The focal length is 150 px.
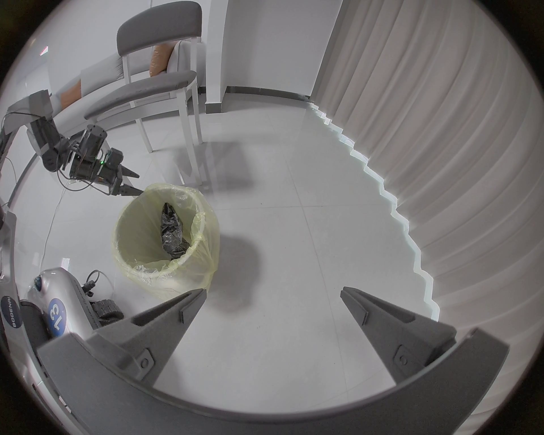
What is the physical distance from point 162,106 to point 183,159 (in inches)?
17.22

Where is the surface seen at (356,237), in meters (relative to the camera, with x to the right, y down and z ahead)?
(0.402, 0.091, 0.644)

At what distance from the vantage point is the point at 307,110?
1.508 meters

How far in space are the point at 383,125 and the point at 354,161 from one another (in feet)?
1.184

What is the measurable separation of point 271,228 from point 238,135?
0.728 metres

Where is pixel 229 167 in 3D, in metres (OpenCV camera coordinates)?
(-0.221, -0.267, 0.735)

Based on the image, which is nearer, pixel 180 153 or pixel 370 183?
pixel 180 153

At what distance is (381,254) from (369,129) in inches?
37.48

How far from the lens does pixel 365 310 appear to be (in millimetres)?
65

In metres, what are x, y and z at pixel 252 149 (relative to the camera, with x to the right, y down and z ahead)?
(-0.118, -0.424, 0.852)

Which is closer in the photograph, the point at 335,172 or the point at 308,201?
the point at 308,201

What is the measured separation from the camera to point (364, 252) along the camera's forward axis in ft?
1.998

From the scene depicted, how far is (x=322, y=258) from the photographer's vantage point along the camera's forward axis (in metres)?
0.558

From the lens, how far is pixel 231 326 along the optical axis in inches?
15.05

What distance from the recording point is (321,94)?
1409 mm

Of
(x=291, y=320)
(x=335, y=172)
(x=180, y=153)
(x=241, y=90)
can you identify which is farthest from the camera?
(x=241, y=90)

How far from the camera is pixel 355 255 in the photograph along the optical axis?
59.1 centimetres

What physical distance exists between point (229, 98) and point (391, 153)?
5.483 ft

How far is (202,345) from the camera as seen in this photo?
13.08 inches

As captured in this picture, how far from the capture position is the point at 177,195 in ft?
1.074

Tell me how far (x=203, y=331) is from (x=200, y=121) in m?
1.312

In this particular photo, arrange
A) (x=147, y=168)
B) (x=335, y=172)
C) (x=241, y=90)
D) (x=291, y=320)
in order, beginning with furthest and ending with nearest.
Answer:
(x=241, y=90) → (x=335, y=172) → (x=147, y=168) → (x=291, y=320)
